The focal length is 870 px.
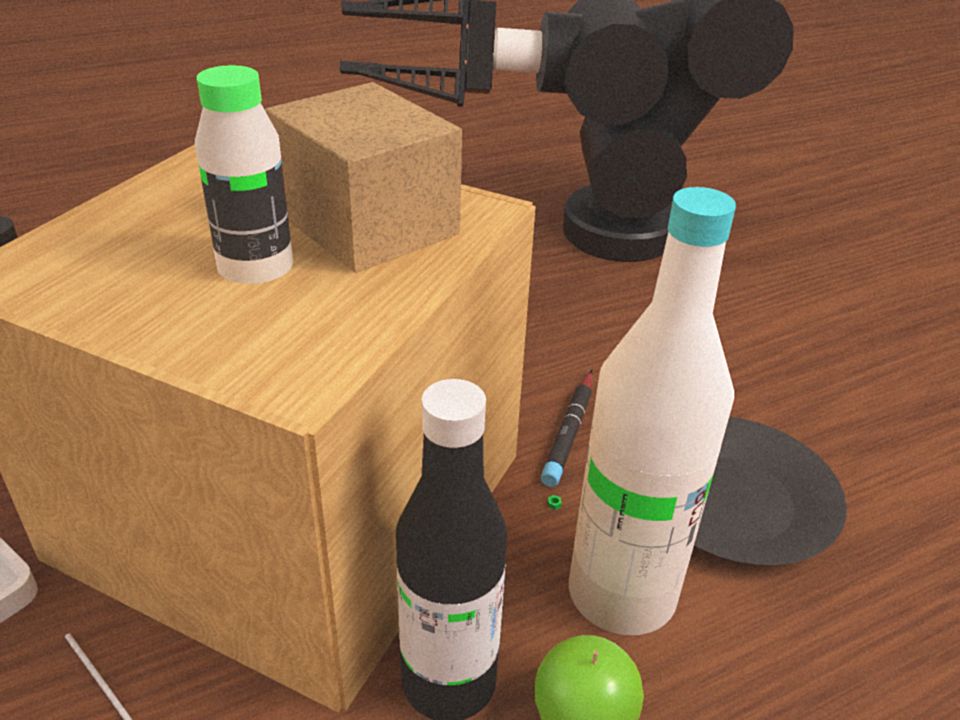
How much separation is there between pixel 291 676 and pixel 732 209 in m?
0.373

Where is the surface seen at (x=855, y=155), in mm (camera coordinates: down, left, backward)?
(-284, -522, -1206)

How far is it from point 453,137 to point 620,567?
280 millimetres

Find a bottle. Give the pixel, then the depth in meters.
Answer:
[451, 562], 0.439 meters

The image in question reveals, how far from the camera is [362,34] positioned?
61.19 inches

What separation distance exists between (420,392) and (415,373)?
18mm

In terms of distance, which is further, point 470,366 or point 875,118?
point 875,118

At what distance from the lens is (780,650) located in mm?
573

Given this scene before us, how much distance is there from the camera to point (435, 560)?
440mm

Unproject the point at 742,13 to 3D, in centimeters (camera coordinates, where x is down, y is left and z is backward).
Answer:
(-32.2, -24.4, -80.6)

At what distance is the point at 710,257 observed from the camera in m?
0.428

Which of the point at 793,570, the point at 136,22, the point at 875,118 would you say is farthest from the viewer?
the point at 136,22

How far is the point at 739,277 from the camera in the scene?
94.1 centimetres

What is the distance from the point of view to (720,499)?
0.674 metres

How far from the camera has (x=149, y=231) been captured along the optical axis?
20.83 inches

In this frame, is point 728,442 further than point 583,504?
Yes

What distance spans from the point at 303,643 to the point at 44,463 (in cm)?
19.1

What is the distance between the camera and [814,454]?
69.5 centimetres
